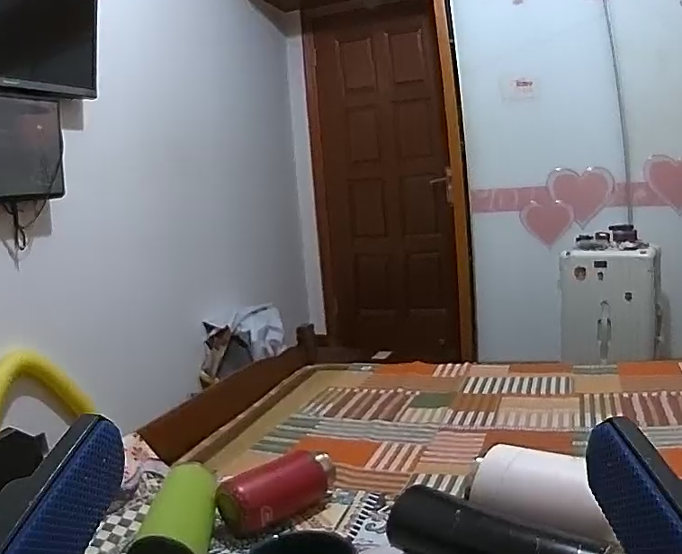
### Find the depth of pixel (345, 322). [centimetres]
I'd say 329.9 cm.

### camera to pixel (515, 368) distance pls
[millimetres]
1510 mm or so.

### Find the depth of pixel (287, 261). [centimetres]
Roughly 308.5 cm.

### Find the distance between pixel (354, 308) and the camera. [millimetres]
The depth is 3270 mm.

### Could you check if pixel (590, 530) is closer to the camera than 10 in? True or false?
false

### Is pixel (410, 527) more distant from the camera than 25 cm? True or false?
true

